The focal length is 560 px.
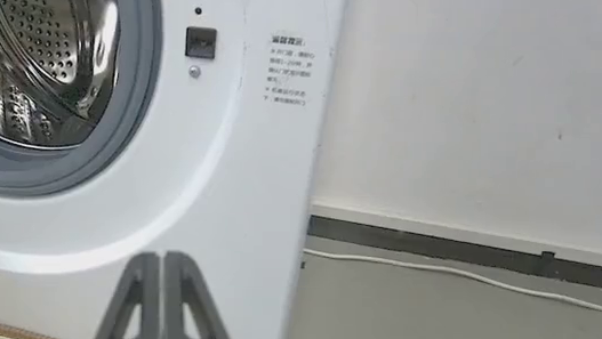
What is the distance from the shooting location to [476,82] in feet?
3.044

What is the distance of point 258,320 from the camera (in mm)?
498

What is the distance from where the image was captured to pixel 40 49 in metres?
0.799

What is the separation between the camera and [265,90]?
40.9 cm

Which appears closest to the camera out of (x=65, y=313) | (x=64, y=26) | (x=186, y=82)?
(x=186, y=82)

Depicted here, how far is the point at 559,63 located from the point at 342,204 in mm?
368

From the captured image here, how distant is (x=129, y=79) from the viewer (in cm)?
43.2

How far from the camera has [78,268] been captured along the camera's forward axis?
50.2 centimetres

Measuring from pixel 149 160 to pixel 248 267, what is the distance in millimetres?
124

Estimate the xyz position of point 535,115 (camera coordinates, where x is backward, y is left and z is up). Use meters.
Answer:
(-0.941, -0.330, 0.074)

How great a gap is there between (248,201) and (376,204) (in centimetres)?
60.4

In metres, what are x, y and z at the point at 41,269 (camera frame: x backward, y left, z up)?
(-0.510, 0.253, -0.097)

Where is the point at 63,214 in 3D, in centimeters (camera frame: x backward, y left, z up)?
(-49.7, 22.1, -3.9)

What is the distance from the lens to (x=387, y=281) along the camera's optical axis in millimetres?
995

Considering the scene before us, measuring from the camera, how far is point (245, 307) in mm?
495

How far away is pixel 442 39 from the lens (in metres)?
0.905

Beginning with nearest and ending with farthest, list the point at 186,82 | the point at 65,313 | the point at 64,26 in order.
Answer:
1. the point at 186,82
2. the point at 65,313
3. the point at 64,26

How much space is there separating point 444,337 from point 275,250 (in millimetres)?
523

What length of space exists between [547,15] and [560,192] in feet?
0.896

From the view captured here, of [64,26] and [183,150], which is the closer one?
[183,150]

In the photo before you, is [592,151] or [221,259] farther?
[592,151]

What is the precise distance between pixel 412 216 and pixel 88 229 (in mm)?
653

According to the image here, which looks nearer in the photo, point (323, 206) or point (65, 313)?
point (65, 313)
